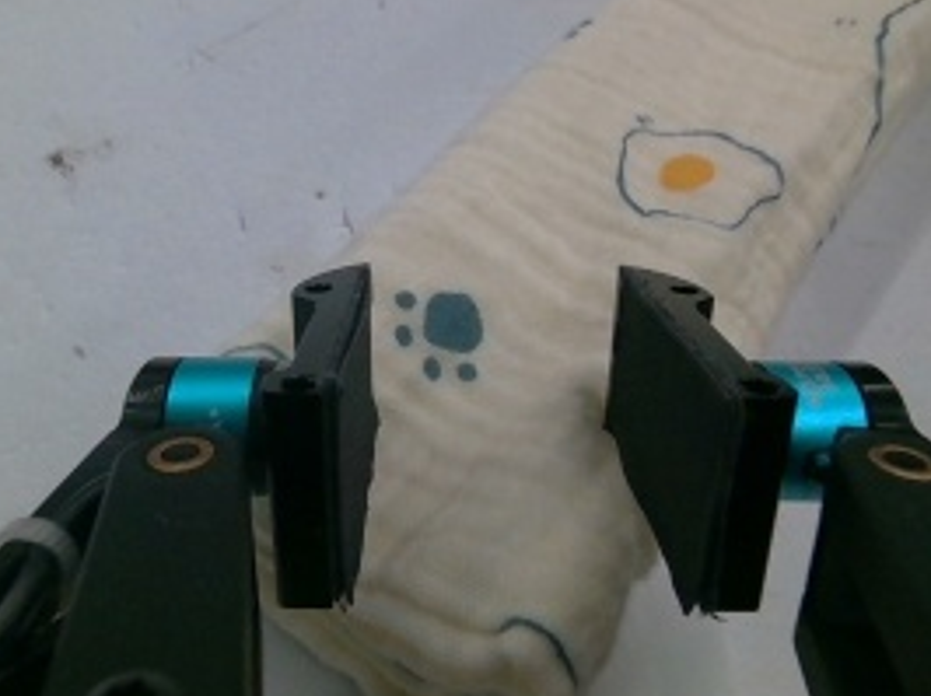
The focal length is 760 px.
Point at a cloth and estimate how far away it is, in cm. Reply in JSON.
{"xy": [670, 155], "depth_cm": 15.1}
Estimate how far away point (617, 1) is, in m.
0.179
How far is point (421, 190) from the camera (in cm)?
13.7
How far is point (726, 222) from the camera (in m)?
0.139
